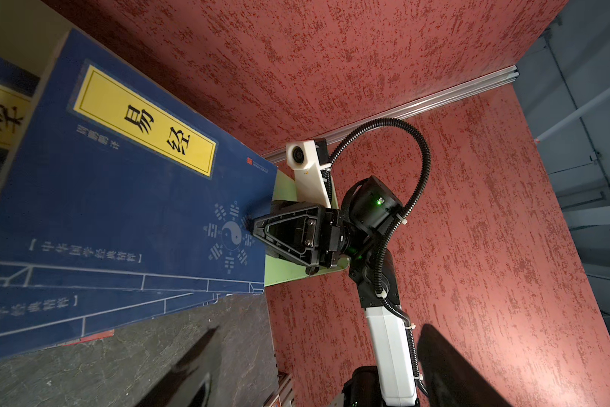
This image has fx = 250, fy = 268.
Relative to where the gripper currently aims, the yellow title label located at 144,121 lies 11.8 centimeters left and 5.4 centimeters up.
The approach depth from the fingertips to the yellow title label located at 144,121 is about 10.9 centimeters.
